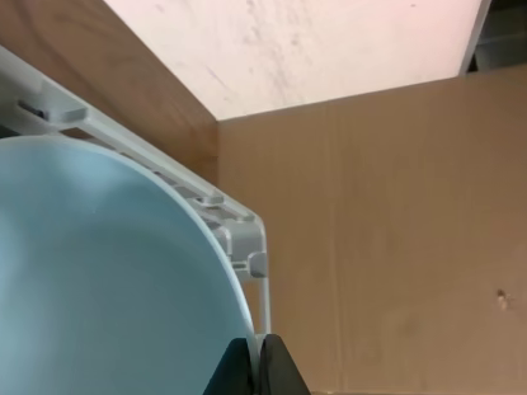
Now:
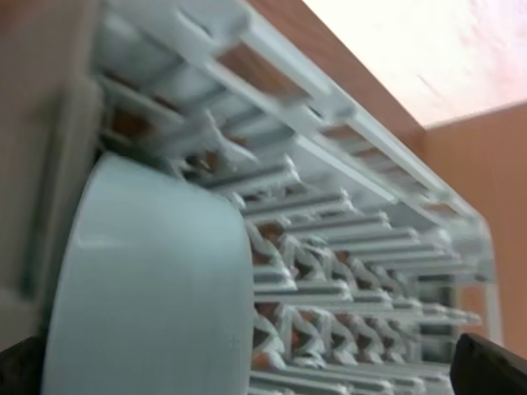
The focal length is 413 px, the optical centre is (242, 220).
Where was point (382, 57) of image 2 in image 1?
[169, 44]
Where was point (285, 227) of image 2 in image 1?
hidden
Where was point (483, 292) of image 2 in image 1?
[259, 288]
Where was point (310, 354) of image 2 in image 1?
hidden
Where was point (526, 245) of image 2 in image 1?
[298, 238]
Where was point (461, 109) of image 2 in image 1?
[250, 106]
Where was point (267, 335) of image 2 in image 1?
out of view
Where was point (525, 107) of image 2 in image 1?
[302, 110]
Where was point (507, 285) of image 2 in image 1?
[282, 274]
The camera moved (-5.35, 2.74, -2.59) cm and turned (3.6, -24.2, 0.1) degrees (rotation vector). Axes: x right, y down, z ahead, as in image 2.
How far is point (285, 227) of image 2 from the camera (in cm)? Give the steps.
In image 1: hidden, so can't triangulate
Depth by eye ≈ 31.8 cm
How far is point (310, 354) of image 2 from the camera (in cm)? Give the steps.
In image 1: hidden, so can't triangulate
Depth by eye ≈ 31.9 cm
